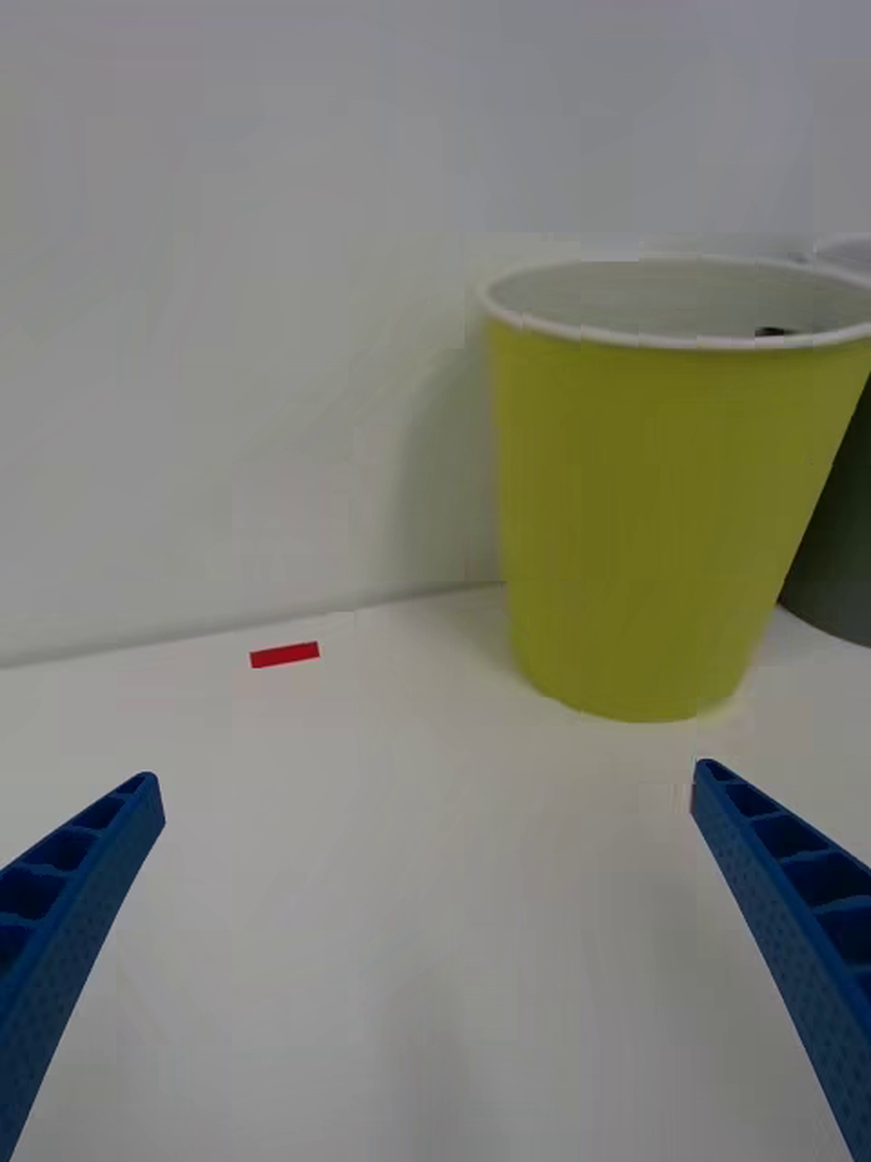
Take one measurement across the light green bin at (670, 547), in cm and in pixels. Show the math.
Actual span ≈ 28.0 cm
Edges: (675, 258), (705, 712)
Apparent span = √((705 - 675)² + (712 - 258)²) = 455 px
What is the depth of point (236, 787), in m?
0.386
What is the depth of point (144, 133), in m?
0.341
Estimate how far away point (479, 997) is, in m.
0.291
